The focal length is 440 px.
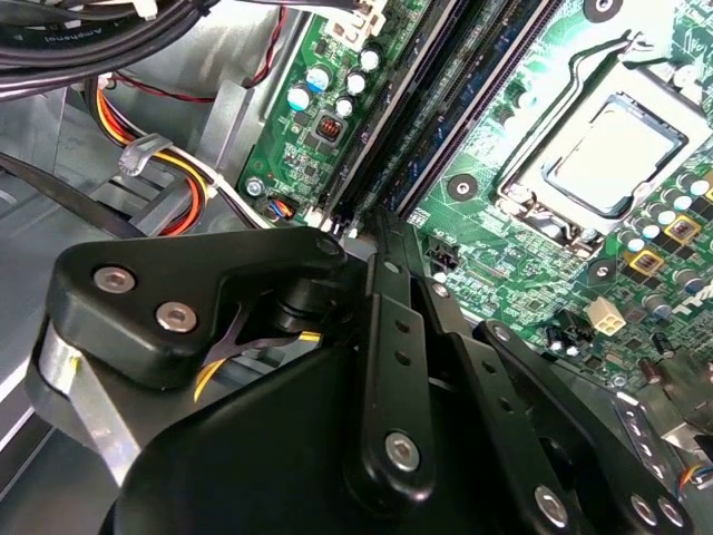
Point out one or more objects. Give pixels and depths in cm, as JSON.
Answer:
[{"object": "processor socket", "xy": [607, 151], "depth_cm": 16.0}]

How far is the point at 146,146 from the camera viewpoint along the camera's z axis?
153 mm

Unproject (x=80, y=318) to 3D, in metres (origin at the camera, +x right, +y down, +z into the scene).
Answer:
(-0.044, 0.009, 0.071)

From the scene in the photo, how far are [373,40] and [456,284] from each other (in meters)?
0.110

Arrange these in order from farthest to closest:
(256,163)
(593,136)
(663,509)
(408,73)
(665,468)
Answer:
1. (665,468)
2. (256,163)
3. (593,136)
4. (408,73)
5. (663,509)

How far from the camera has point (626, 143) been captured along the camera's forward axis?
158 mm

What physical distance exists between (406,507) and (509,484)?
0.061ft

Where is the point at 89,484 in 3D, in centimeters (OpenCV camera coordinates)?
(-10.4, 8.6, 17.0)

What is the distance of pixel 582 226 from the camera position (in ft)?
0.583

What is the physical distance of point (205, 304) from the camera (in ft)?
0.267

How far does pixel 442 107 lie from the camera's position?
15.7 centimetres

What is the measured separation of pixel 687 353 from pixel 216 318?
0.234m

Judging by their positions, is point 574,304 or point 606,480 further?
point 574,304

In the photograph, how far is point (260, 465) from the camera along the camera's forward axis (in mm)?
61

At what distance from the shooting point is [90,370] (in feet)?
0.236

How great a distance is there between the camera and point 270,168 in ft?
0.593

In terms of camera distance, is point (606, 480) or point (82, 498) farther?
point (82, 498)

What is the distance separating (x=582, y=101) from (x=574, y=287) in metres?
0.084
